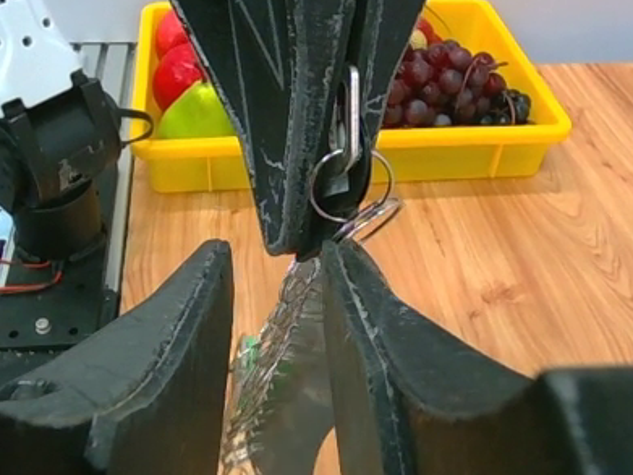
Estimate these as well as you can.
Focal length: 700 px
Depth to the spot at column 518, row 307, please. 531 millimeters
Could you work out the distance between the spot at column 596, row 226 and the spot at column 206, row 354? 551 millimeters
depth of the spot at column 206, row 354 108 millimeters
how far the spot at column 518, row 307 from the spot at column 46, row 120 359 millimeters
